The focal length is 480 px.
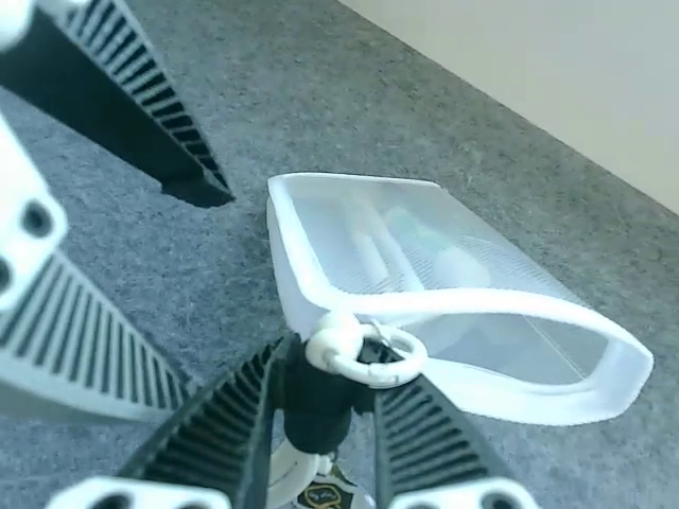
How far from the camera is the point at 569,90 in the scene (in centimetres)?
43.0

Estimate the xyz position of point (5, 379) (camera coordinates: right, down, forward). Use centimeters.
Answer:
(-4.5, 1.6, 6.2)

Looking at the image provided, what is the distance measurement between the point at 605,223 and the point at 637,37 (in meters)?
0.149

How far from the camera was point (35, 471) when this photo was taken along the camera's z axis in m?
0.206

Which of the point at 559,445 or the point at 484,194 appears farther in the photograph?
the point at 484,194

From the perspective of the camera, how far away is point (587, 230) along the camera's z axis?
389 millimetres

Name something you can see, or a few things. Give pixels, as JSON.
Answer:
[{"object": "pouch", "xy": [477, 282]}]

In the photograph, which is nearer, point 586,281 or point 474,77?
point 586,281

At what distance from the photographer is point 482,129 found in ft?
1.419

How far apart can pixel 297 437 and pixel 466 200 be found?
29.5 cm

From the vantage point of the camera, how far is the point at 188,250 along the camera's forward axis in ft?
0.938

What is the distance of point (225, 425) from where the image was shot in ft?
0.281

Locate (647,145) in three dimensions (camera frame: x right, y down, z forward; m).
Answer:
(0.255, -0.095, 0.416)

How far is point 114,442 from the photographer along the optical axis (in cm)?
21.9

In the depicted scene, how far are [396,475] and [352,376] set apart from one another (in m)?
0.020

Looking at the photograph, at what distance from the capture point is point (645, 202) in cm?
43.4

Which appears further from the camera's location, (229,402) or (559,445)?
(559,445)

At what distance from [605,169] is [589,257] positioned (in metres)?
0.123
